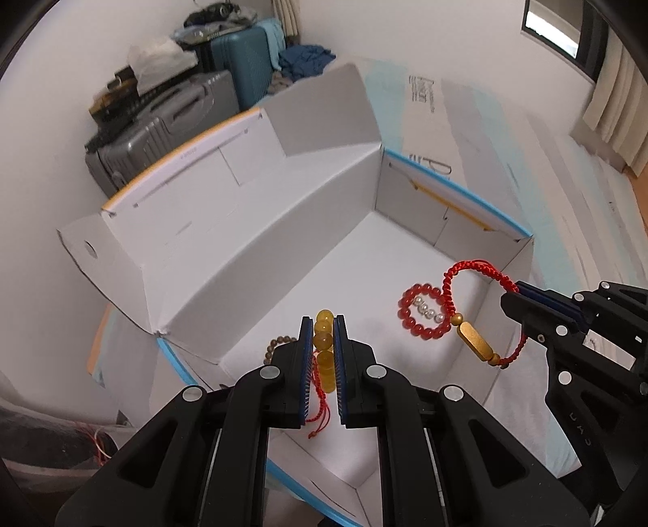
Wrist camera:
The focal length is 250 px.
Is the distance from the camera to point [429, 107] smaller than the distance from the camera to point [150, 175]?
nope
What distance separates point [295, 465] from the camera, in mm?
152 mm
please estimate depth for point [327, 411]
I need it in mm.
240 mm
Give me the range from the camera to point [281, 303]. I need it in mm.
313 mm
